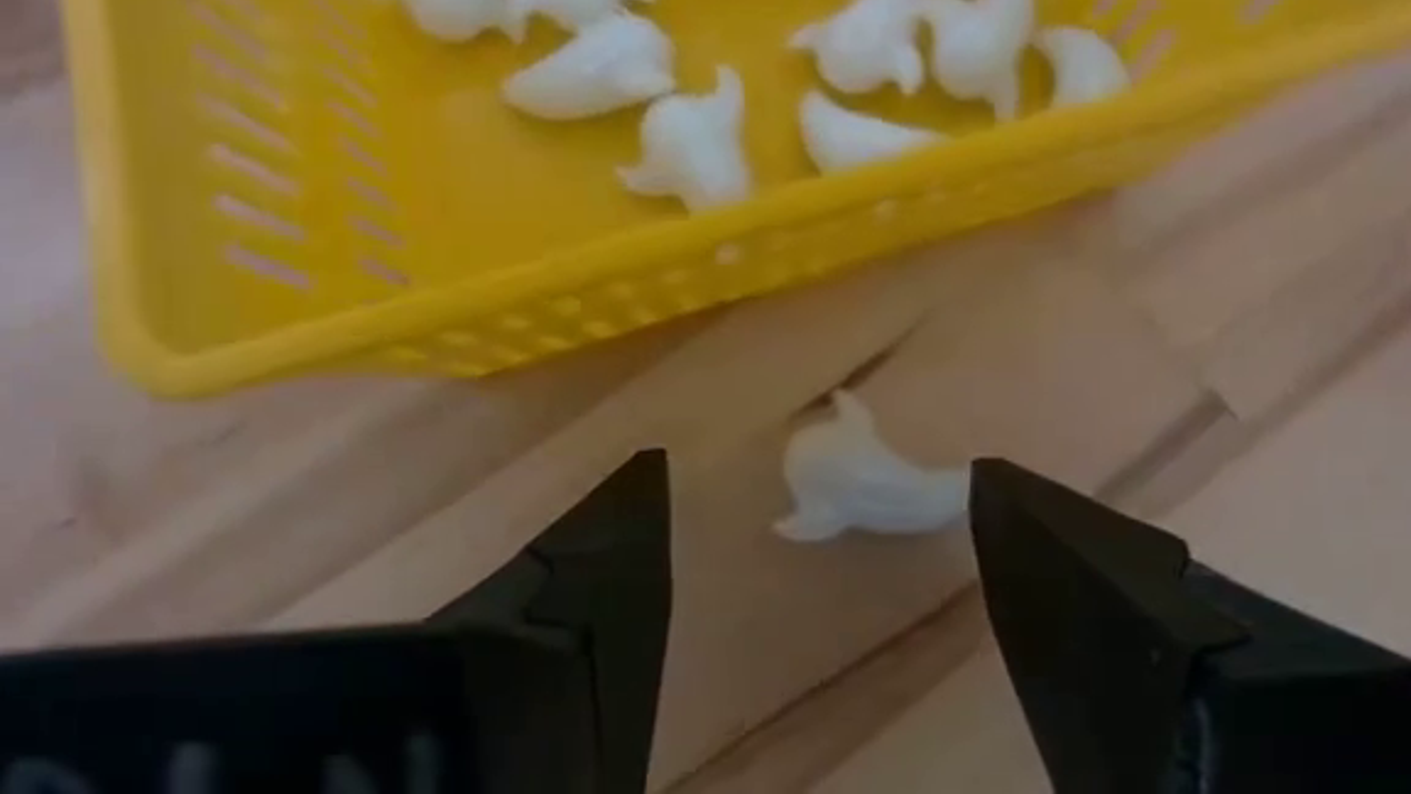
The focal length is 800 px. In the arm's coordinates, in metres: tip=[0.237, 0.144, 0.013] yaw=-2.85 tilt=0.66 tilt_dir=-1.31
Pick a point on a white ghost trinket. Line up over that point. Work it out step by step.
White ghost trinket: pixel (863, 476)
Where the gripper would land: (850, 514)
Offset right in the picture: about 0.002 m
Offset up in the picture: about 0.006 m
Picture right, in the arm's axes = (cos(yaw), sin(yaw)) = (cos(-2.85), sin(-2.85)) = (-0.958, -0.287)
Picture up, in the arm's axes = (-sin(yaw), cos(yaw)) = (0.287, -0.958)
Move = offset right * picture right + offset up * picture up = 0.002 * (-0.958, -0.287) + 0.006 * (0.287, -0.958) = (0.000, -0.006) m
Target = tip + move = (0.237, 0.144) + (0.000, -0.006) = (0.237, 0.138) m
Distance to move = sqrt(0.000^2 + (-0.006)^2) = 0.006 m
Already lined up (within 0.02 m)? 0.006 < 0.02, so yes
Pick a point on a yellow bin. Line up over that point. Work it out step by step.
Yellow bin: pixel (493, 307)
Where the gripper would land: (850, 514)
Offset right in the picture: about -0.040 m
Offset up in the picture: about 0.014 m
Picture right, in the arm's axes = (cos(yaw), sin(yaw)) = (cos(-2.85), sin(-2.85)) = (-0.958, -0.287)
Picture up, in the arm's axes = (-sin(yaw), cos(yaw)) = (0.287, -0.958)
Move = offset right * picture right + offset up * picture up = -0.040 * (-0.958, -0.287) + 0.014 * (0.287, -0.958) = (0.042, -0.002) m
Target = tip + move = (0.237, 0.144) + (0.042, -0.002) = (0.279, 0.142) m
Distance to move = sqrt(0.042^2 + (-0.002)^2) = 0.042 m
Already lined up (within 0.02 m)? 0.042 >= 0.02, so no
